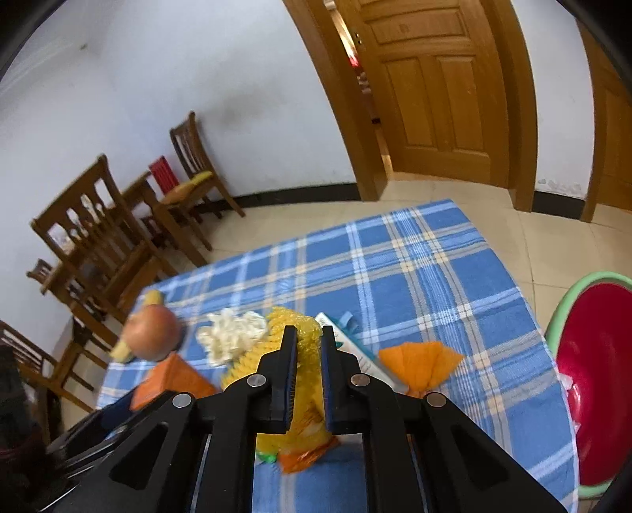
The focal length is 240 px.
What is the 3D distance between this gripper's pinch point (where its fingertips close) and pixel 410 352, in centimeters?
6.6

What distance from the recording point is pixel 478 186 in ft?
3.609

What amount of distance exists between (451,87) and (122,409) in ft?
5.016

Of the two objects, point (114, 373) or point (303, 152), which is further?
point (303, 152)

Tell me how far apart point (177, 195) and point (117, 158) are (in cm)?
194.4

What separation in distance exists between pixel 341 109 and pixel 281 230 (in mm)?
799

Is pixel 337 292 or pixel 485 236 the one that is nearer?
pixel 337 292

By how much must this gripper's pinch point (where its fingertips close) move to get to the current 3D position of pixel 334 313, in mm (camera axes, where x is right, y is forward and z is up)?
(21, 96, -5)

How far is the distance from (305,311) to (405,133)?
56.62 inches

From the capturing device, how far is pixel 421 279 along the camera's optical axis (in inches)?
8.44

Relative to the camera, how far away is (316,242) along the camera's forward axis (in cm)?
31.0

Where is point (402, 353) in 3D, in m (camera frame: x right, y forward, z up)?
(0.060, 0.145, -0.054)

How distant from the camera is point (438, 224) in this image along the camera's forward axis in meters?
0.257

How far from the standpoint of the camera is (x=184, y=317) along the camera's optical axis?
30.1 cm

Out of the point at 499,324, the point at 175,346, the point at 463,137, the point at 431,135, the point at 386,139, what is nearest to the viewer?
the point at 499,324

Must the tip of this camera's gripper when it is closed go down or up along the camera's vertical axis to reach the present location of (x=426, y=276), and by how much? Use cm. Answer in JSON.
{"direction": "up", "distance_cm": 3.0}

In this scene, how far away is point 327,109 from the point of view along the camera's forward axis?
1027 millimetres

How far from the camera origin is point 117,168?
91.13 inches

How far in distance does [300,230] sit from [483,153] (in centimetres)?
116.9

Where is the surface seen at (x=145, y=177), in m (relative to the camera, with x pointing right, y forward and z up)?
(-0.854, 0.990, 0.478)

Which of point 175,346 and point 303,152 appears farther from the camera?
point 303,152

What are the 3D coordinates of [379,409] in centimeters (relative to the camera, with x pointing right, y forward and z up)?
(2.0, 6.1, -4.1)

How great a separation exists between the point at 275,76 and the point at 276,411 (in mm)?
1396

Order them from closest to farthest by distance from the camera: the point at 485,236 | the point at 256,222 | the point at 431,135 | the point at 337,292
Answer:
1. the point at 337,292
2. the point at 485,236
3. the point at 431,135
4. the point at 256,222

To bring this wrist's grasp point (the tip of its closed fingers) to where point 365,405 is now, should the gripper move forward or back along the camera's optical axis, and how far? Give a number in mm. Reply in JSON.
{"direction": "back", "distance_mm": 61}

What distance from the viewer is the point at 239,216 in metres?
1.875

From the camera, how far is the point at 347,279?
0.816 ft
